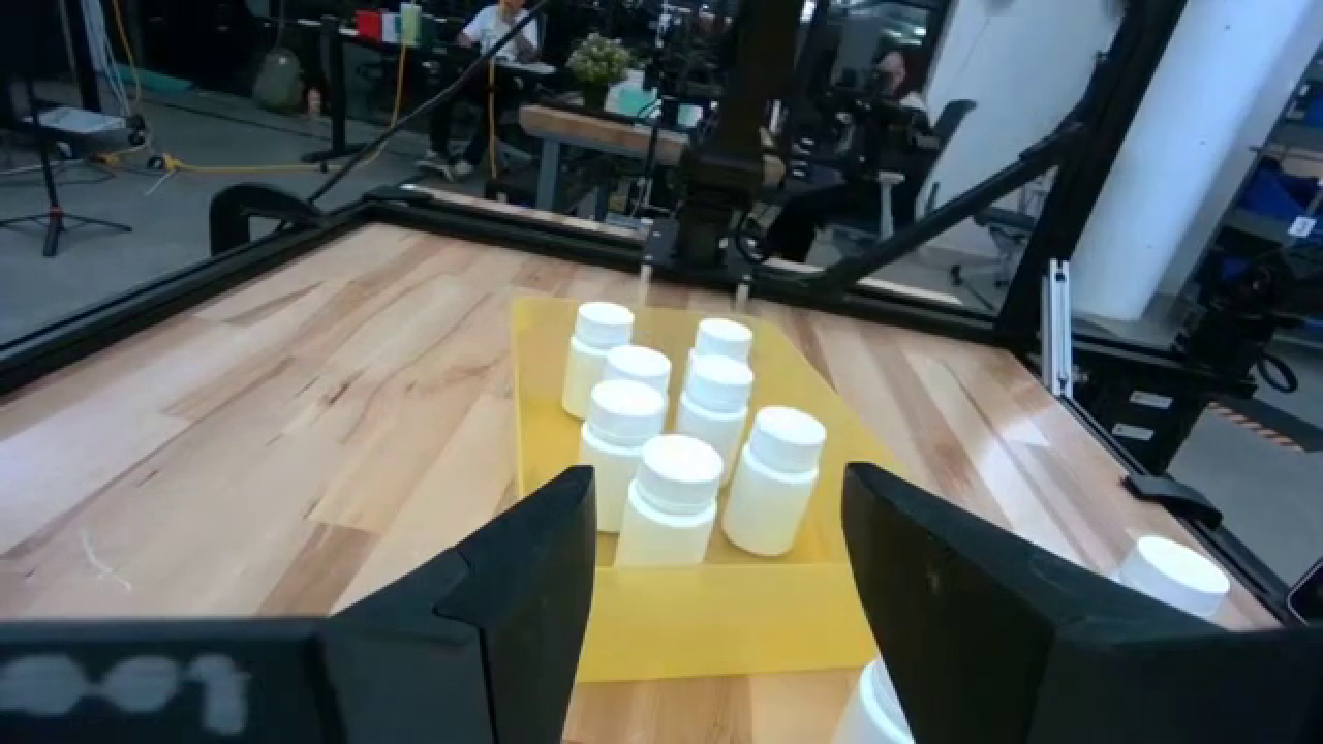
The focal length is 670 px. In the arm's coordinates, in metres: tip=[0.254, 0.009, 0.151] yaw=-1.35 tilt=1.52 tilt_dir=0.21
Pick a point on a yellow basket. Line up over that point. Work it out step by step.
Yellow basket: pixel (747, 612)
Where the gripper would land: below the image
Error right in the image ≈ 0.044 m
Error up in the image ≈ 0.108 m
Image right, in the arm's axes = (cos(yaw), sin(yaw)) = (cos(-1.35), sin(-1.35)) = (0.219, -0.976)
Image up, in the arm's axes = (-sin(yaw), cos(yaw)) = (0.976, 0.219)
Move = error right × image right + error up × image up = 0.044 × (0.219, -0.976) + 0.108 × (0.976, 0.219) = (0.115, -0.019) m
New position = tip + move = (0.254, 0.009) + (0.115, -0.019) = (0.369, -0.010) m
Length of the move = √(0.115² + (-0.019)²) = 0.117 m
Lined up before the move (within 0.02 m)? 0.117 ≥ 0.02, so no
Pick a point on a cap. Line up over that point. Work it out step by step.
Cap: pixel (788, 437)
Where the gripper would land: below the image
Error right in the image ≈ 0.065 m
Error up in the image ≈ 0.194 m
Image right, in the arm's axes = (cos(yaw), sin(yaw)) = (cos(-1.35), sin(-1.35)) = (0.219, -0.976)
Image up, in the arm's axes = (-sin(yaw), cos(yaw)) = (0.976, 0.219)
Move = error right × image right + error up × image up = 0.065 × (0.219, -0.976) + 0.194 × (0.976, 0.219) = (0.204, -0.021) m
New position = tip + move = (0.254, 0.009) + (0.204, -0.021) = (0.458, -0.012) m
Length of the move = √(0.204² + (-0.021)²) = 0.205 m
Lined up before the move (within 0.02 m)? 0.205 ≥ 0.02, so no
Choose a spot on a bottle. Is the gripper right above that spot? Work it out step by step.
Bottle: pixel (774, 484)
Where the gripper would land: below the image
Error right in the image ≈ 0.063 m
Error up in the image ≈ 0.190 m
Image right, in the arm's axes = (cos(yaw), sin(yaw)) = (cos(-1.35), sin(-1.35)) = (0.219, -0.976)
Image up, in the arm's axes = (-sin(yaw), cos(yaw)) = (0.976, 0.219)
Move = error right × image right + error up × image up = 0.063 × (0.219, -0.976) + 0.190 × (0.976, 0.219) = (0.199, -0.020) m
New position = tip + move = (0.254, 0.009) + (0.199, -0.020) = (0.453, -0.011) m
Length of the move = √(0.199² + (-0.020)²) = 0.200 m
Lined up (within 0.02 m)? 0.200 ≥ 0.02, so no
